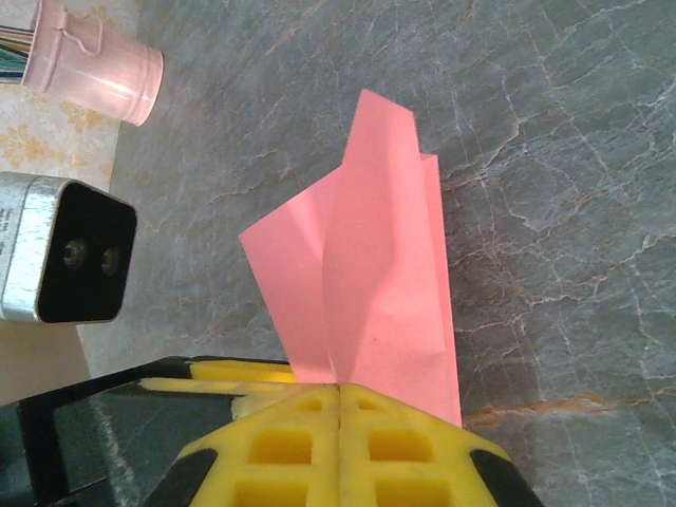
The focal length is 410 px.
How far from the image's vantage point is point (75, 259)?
0.413 feet

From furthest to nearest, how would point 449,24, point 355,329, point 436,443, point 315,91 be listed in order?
point 315,91
point 449,24
point 355,329
point 436,443

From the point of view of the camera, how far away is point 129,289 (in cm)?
42.0

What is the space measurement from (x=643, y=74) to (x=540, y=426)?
0.371 ft

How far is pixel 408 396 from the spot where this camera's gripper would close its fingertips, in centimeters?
3.8

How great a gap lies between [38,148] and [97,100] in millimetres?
177

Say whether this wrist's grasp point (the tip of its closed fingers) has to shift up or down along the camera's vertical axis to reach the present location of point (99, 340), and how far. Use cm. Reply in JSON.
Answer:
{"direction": "down", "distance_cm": 6.8}

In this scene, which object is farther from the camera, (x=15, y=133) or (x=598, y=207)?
(x=15, y=133)

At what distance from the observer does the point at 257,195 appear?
27.1cm

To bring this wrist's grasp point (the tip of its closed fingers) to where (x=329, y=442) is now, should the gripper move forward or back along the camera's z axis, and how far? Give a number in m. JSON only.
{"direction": "back", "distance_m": 0.027}

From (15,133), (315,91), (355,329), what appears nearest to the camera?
(355,329)

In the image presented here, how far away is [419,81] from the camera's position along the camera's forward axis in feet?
0.614

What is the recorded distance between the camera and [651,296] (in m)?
0.114

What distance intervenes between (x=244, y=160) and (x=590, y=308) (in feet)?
0.773

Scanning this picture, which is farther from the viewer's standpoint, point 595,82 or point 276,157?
point 276,157

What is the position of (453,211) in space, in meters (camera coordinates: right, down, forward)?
(0.044, -0.015, 0.164)

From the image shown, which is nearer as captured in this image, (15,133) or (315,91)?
(315,91)

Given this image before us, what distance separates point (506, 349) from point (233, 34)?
326 millimetres

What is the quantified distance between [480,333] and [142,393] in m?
0.110

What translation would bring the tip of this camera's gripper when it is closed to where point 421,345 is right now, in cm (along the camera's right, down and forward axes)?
(2.4, -0.5, 3.5)

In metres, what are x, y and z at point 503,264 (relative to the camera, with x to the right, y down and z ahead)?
(0.057, 0.005, 0.146)

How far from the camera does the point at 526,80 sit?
0.151 meters

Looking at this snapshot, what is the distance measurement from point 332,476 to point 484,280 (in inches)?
4.30

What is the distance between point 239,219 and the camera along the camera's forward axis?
0.929ft

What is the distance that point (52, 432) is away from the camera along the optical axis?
0.334ft

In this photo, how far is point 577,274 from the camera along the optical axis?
0.423 ft

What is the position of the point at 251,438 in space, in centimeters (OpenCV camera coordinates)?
(-1.5, 3.1, 6.8)
